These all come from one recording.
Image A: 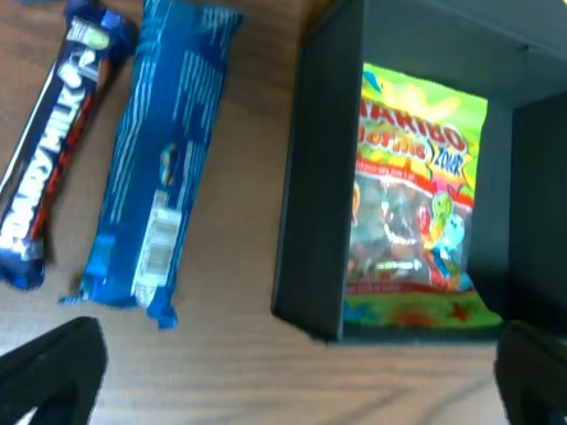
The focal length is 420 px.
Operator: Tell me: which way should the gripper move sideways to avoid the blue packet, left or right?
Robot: Right
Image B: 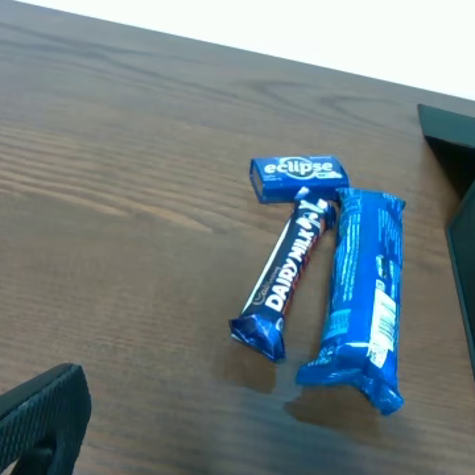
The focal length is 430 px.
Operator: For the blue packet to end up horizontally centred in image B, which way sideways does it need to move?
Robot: Left
